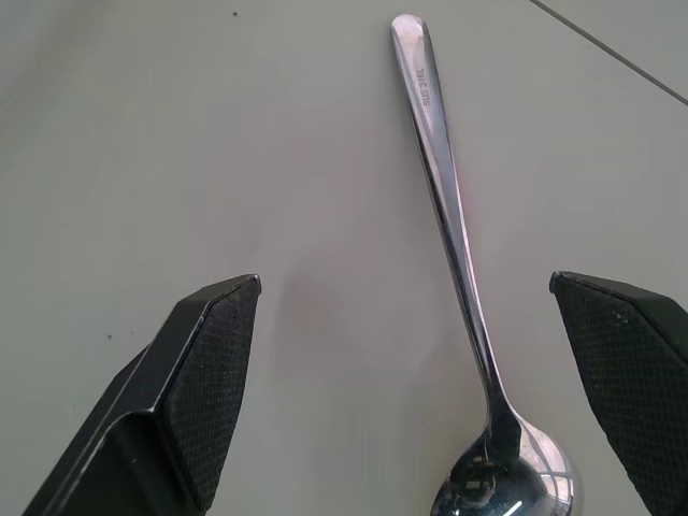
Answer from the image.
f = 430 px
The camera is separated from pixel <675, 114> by 152 mm.
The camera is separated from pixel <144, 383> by 59 mm.
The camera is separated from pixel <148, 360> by 63 mm.
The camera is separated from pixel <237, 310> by 87 mm.
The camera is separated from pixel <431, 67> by 129 mm.
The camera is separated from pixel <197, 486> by 64 mm.
